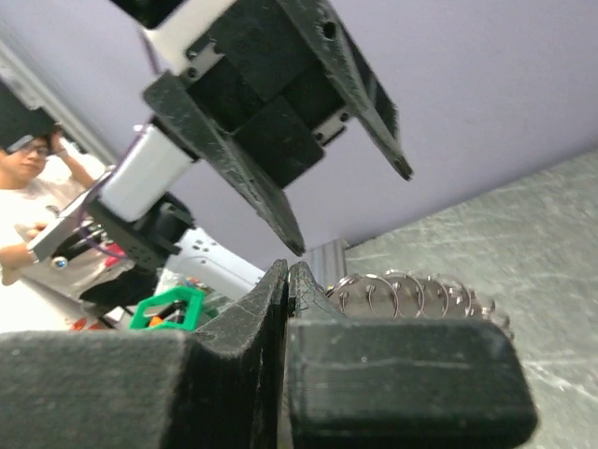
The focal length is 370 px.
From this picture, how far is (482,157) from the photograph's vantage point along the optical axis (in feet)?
2.439

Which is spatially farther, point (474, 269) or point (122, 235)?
point (474, 269)

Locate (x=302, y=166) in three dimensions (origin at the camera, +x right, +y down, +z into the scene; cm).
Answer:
(-0.2, -3.7, 24.3)

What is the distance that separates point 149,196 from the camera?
1.429ft

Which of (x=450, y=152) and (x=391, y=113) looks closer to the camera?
(x=391, y=113)

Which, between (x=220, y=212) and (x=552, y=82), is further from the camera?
(x=220, y=212)

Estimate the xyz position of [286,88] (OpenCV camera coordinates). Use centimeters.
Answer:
(-1.2, -8.1, 22.4)

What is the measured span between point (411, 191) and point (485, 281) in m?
0.258

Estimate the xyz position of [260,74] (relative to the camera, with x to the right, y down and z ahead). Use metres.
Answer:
(-0.027, -0.086, 0.214)

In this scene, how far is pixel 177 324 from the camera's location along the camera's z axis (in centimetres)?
88.9

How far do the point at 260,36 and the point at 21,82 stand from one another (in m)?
0.663

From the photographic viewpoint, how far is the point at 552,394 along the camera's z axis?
0.449 m

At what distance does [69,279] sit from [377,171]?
1380 millimetres

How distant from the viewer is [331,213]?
832mm

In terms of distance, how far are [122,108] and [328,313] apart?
29.33 inches

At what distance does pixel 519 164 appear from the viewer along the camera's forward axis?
75.1 centimetres

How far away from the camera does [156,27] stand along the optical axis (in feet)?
0.679

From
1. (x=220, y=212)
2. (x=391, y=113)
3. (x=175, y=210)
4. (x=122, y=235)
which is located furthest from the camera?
(x=220, y=212)

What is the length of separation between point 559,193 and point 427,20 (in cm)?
38.6

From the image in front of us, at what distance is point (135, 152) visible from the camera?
0.391 m

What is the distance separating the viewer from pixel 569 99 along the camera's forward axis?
2.205ft

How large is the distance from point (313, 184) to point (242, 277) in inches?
12.53

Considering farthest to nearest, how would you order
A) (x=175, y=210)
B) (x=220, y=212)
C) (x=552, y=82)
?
(x=220, y=212)
(x=552, y=82)
(x=175, y=210)
